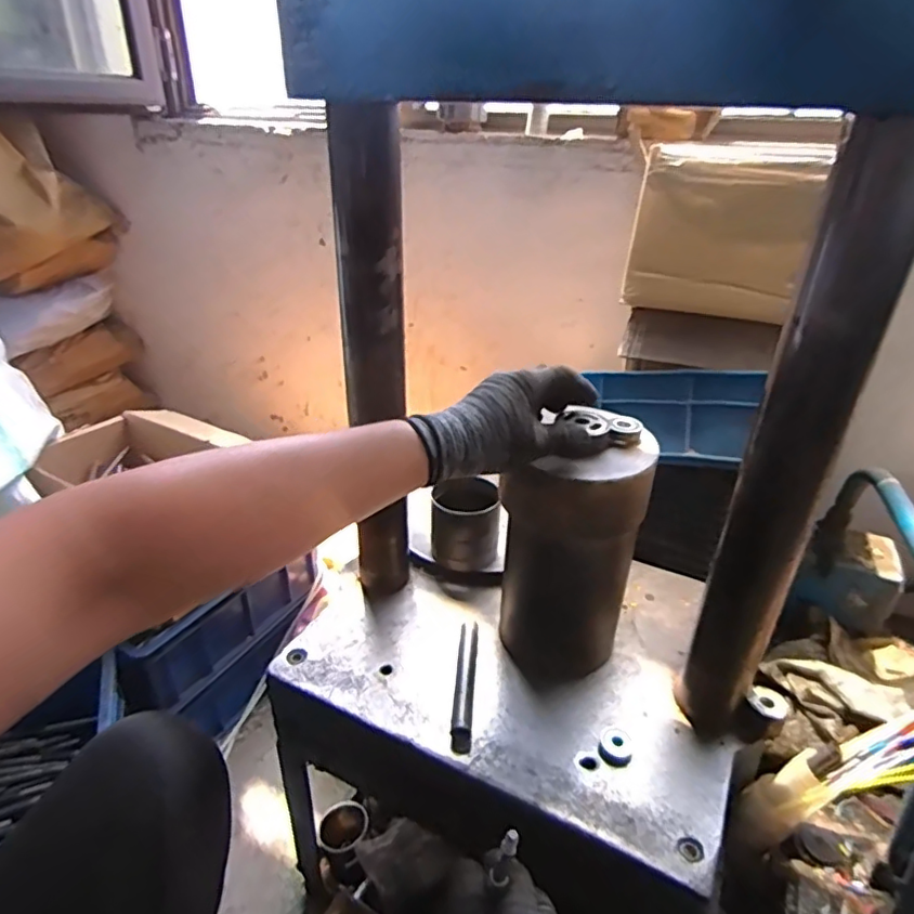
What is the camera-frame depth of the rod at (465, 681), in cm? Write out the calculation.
Edges: (468, 622), (459, 755)
Real size across the view: about 13.9 cm
Apparent size = sqrt((468 - 459)^2 + (755 - 622)^2) = 133 px
Focal length: about 610 px
Distance from the camera = focal length * real size / apparent size = 610 * 13.9 / 133 = 63.8 cm
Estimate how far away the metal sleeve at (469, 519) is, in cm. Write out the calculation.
Edges: (465, 478), (465, 573)
Real size across the view: about 12.2 cm
Apparent size = 573 - 478 = 95 px
Distance from the camera = focal length * real size / apparent size = 610 * 12.2 / 95 = 78.3 cm
